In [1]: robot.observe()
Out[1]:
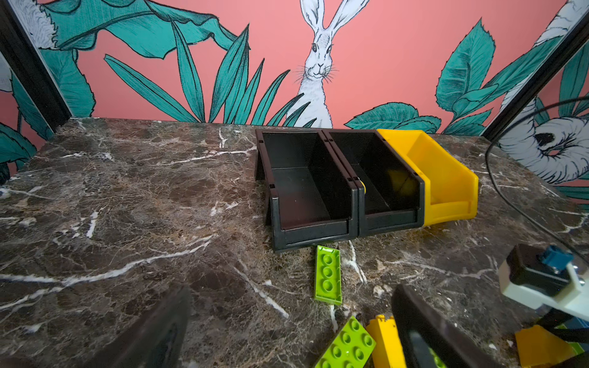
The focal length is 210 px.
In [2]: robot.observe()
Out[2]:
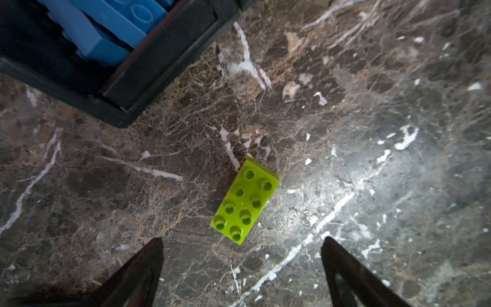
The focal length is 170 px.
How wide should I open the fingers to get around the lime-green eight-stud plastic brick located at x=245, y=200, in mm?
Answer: 31
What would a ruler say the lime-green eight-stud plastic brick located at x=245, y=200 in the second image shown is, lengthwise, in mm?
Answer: 66
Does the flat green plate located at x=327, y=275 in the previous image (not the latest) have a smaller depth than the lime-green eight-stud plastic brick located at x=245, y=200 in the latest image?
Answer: no
